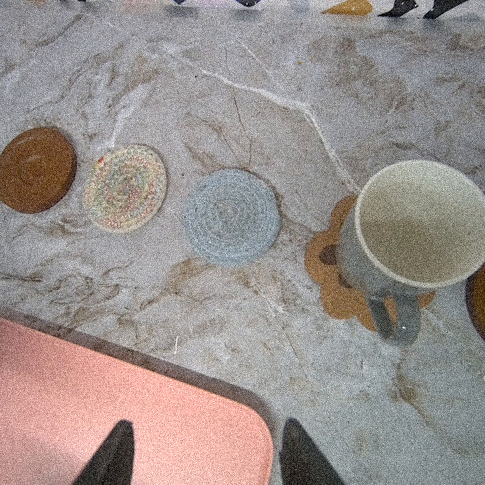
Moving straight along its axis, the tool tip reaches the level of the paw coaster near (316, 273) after 20 cm.
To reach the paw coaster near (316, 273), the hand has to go right.
